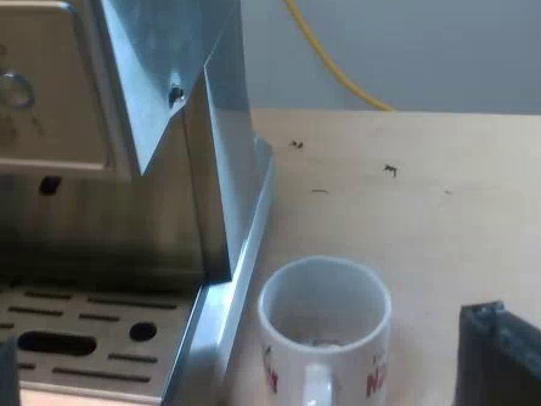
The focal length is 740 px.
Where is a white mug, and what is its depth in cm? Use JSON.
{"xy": [323, 323], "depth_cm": 50.9}
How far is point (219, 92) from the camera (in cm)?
48.8
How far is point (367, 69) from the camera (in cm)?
136.4
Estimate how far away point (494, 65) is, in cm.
128.1
